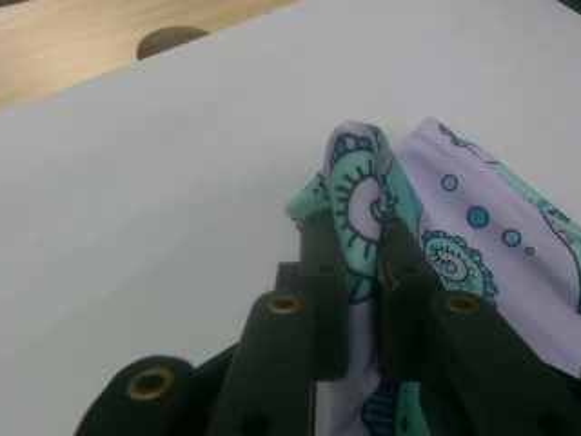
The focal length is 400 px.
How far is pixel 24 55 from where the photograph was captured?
0.688 feet

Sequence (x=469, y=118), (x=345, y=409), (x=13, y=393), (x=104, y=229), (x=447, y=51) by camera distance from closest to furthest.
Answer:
(x=345, y=409) < (x=13, y=393) < (x=104, y=229) < (x=469, y=118) < (x=447, y=51)

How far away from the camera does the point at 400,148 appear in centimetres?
16.4

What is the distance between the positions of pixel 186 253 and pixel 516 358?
10.8 centimetres

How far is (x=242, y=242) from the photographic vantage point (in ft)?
0.472

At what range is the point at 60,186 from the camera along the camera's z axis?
0.147m

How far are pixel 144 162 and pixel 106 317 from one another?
0.061 m

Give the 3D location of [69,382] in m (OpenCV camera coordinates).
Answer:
(-0.062, 0.046, 0.114)

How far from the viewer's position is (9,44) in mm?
212

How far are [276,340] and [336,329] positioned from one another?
0.065 feet

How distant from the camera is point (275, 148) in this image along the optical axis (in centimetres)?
16.9

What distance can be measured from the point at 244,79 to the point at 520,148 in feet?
0.461

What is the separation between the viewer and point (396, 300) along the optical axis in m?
0.077

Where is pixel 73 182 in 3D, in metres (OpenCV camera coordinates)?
(-0.079, -0.013, 0.148)

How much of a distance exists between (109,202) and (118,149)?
0.081 feet

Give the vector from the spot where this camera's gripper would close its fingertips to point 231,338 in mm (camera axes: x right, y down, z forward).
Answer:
(-34, 31, 13)

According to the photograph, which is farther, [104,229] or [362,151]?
[104,229]

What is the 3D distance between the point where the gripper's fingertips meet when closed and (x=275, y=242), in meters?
0.039

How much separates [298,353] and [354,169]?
0.050 metres

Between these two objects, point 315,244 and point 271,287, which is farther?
point 271,287

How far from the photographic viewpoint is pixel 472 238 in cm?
14.4

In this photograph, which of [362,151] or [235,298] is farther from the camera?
[235,298]

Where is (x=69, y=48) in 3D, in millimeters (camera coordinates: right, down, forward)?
(-118, -91, 217)

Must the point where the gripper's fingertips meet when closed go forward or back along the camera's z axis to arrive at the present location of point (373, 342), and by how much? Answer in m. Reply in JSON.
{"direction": "back", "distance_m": 0.026}

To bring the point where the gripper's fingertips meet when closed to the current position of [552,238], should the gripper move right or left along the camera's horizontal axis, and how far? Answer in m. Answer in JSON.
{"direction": "right", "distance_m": 0.075}

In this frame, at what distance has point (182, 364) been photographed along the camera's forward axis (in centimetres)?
6.3

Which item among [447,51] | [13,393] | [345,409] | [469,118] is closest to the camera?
[345,409]
